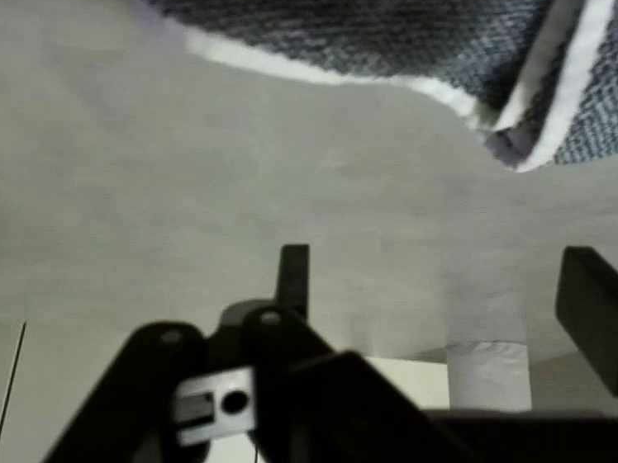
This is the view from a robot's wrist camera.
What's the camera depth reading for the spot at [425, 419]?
8.7 centimeters.
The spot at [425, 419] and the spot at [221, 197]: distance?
30.0 centimeters.
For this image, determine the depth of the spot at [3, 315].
64.3 centimeters.
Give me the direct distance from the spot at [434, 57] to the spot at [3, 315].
59.3 centimeters.
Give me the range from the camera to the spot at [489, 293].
53.0 centimeters.
